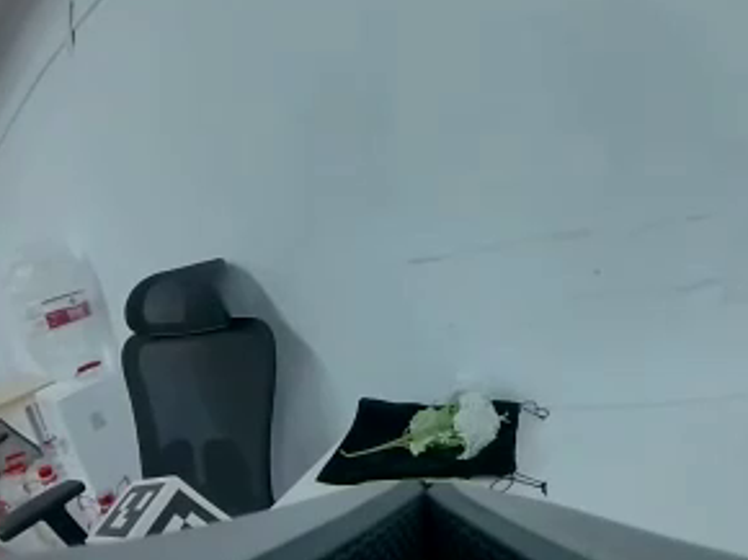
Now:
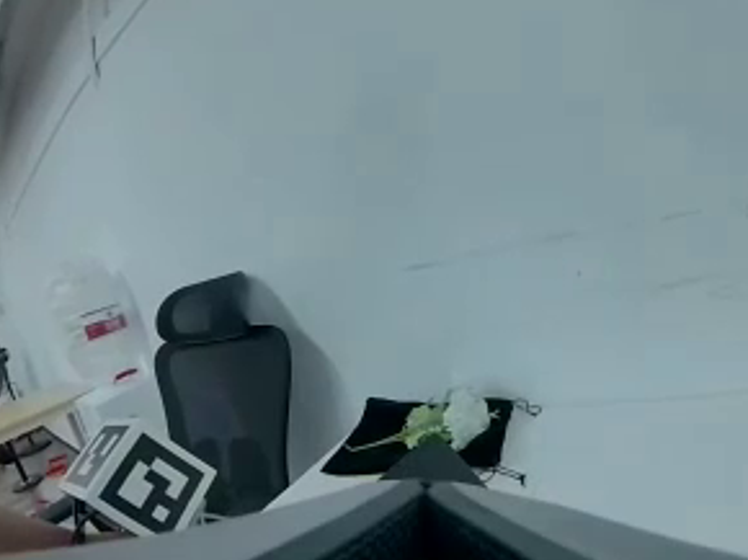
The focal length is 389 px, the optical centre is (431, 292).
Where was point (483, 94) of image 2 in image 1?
[506, 79]
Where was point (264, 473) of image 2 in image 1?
[243, 477]
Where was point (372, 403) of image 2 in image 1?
[366, 404]
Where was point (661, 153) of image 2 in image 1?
[687, 154]
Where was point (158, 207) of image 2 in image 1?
[131, 186]
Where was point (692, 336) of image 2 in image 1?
[706, 340]
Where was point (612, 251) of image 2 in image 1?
[632, 251]
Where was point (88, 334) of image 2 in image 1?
[50, 322]
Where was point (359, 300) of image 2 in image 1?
[355, 293]
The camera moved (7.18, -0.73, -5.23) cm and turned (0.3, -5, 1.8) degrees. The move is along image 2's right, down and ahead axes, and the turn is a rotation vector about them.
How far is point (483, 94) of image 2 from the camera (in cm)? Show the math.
In image 1: (506, 79)
Lens distortion: too large to triangulate
Depth by eye ≈ 62.3 cm
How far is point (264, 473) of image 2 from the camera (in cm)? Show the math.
In image 1: (243, 477)
Lens distortion: too large to triangulate
Depth by eye ≈ 91.4 cm
